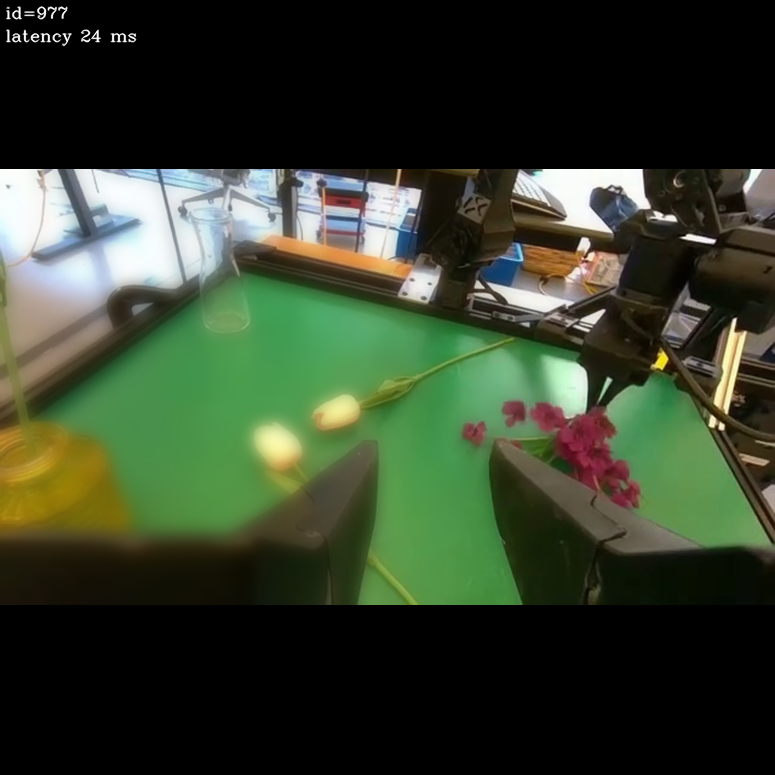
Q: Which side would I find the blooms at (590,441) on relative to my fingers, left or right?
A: Right, I think.
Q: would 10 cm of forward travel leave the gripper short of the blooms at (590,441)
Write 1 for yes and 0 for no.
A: 1
